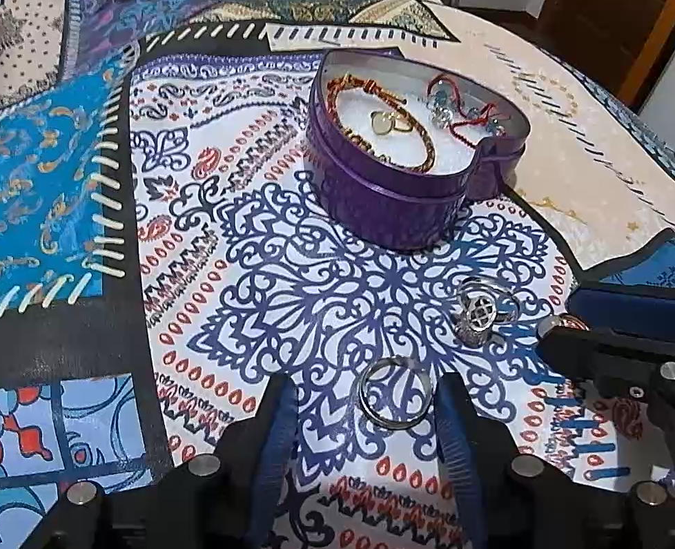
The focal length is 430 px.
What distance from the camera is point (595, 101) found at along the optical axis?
10.77 inches

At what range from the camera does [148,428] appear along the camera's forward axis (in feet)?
0.369

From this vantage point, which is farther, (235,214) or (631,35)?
(631,35)

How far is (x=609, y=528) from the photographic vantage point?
2.24 inches

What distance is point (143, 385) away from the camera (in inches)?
4.72

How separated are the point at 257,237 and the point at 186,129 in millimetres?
79

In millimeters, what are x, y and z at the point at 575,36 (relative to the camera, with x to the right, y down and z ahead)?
(1099, -1138, 1539)

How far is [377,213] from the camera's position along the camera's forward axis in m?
0.144

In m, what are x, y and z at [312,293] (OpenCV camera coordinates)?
(-0.008, 0.006, 0.141)

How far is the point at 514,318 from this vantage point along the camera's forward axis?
140 millimetres

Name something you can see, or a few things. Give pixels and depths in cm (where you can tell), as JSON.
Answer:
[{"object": "plain silver ring", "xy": [394, 391]}, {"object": "patterned bedspread", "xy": [21, 219], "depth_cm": 15.1}]

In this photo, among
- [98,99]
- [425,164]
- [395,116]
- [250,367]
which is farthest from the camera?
[98,99]

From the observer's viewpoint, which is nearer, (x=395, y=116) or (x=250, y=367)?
(x=250, y=367)

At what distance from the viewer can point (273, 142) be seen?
0.179 metres

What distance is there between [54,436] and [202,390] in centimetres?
5.1

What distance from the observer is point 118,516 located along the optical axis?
6.6cm

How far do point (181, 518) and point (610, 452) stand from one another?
4.83 inches

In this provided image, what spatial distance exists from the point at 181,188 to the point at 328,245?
72 millimetres
